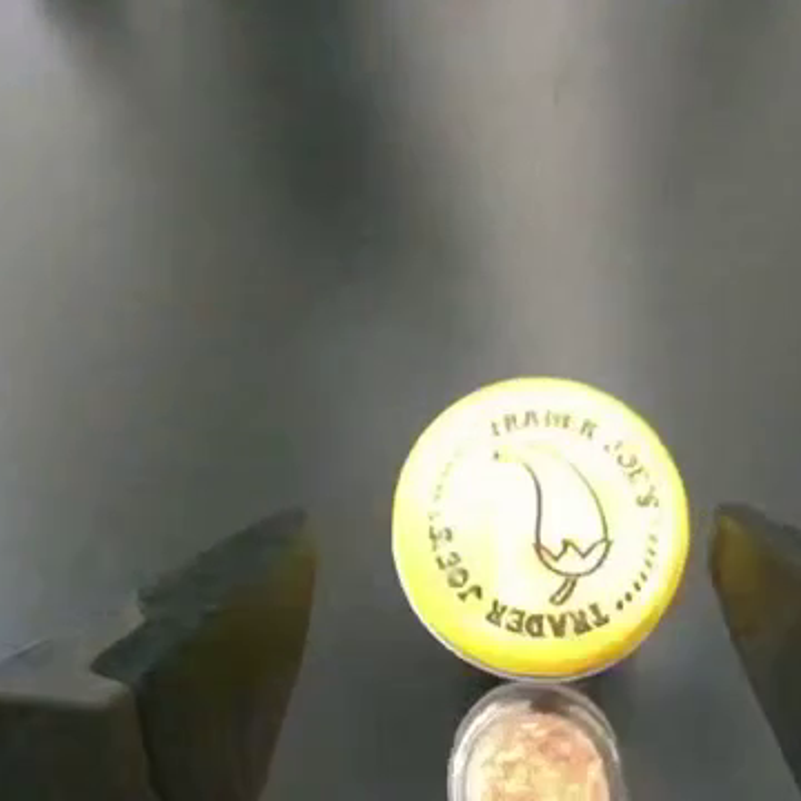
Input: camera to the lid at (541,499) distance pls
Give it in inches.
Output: Maybe 4.6 inches.
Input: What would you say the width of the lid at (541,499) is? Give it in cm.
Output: Around 4.7 centimeters, I'd say.
